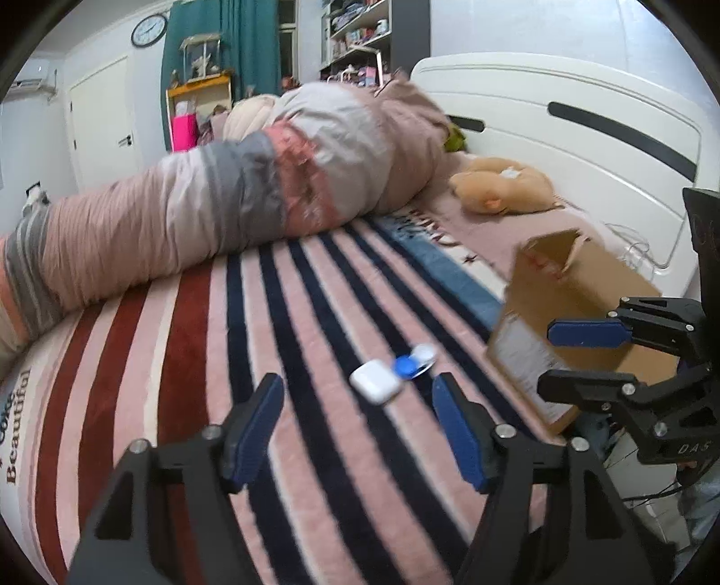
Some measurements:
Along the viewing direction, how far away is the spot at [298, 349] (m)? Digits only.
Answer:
0.356
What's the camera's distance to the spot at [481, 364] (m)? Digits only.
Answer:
0.333
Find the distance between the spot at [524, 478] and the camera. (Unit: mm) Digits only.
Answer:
53
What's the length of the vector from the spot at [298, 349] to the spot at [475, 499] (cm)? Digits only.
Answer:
27.9
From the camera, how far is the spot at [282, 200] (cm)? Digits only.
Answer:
52.3
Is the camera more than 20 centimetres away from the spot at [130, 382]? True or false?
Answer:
True
